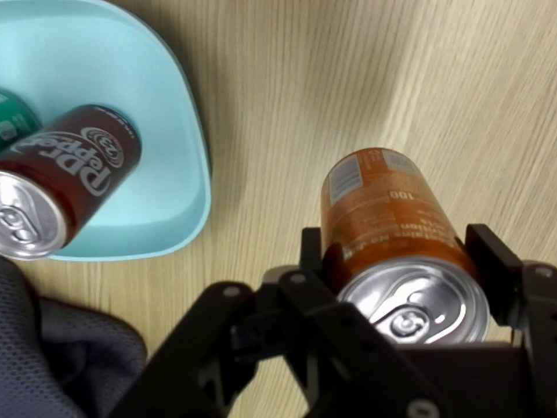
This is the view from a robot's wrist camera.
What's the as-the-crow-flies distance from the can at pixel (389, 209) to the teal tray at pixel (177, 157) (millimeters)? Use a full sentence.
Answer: Going straight from the can at pixel (389, 209) to the teal tray at pixel (177, 157) covers 212 millimeters.
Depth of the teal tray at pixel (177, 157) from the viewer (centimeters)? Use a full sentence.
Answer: The teal tray at pixel (177, 157) is at a depth of 32 centimeters.
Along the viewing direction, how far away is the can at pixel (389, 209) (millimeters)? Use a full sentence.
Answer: The distance from the camera to the can at pixel (389, 209) is 149 millimeters.
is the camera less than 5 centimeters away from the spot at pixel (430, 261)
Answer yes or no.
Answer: No
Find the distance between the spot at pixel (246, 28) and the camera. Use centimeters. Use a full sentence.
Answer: Measured from the camera, the spot at pixel (246, 28) is 27 centimeters away.
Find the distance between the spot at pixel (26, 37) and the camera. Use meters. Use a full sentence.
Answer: The depth of the spot at pixel (26, 37) is 0.29 meters.
